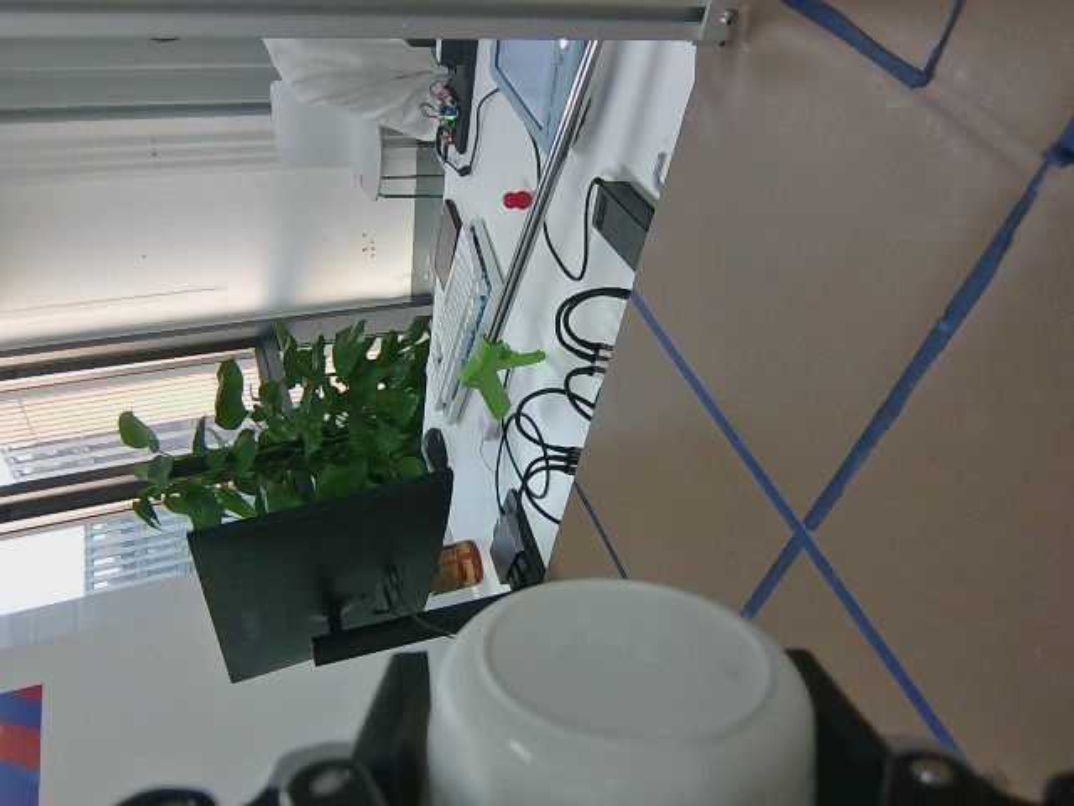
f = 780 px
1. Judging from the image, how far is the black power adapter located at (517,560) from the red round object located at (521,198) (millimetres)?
About 527 mm apart.
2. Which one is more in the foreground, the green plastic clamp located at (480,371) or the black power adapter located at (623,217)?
The black power adapter is closer to the camera.
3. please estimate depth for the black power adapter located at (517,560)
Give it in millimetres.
1164 mm or so.
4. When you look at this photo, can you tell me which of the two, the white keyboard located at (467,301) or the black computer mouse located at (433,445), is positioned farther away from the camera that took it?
Probably the black computer mouse.
